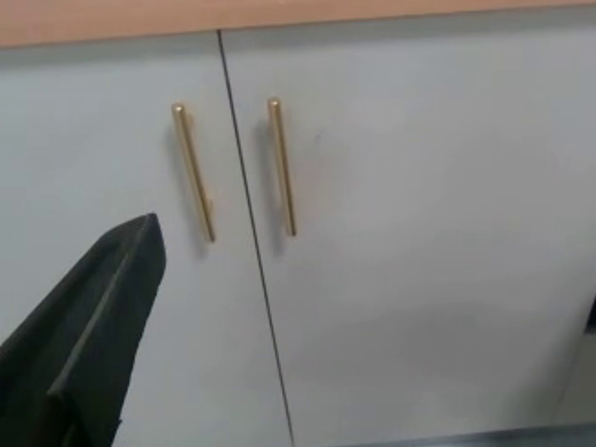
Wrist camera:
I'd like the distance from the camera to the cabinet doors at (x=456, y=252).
Roughly 64.4 cm

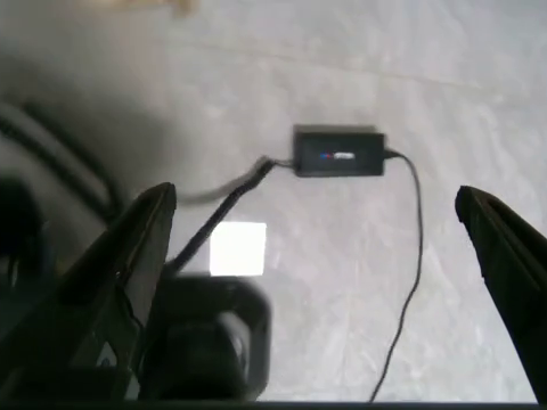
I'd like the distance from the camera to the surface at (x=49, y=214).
Roughly 71.8 cm

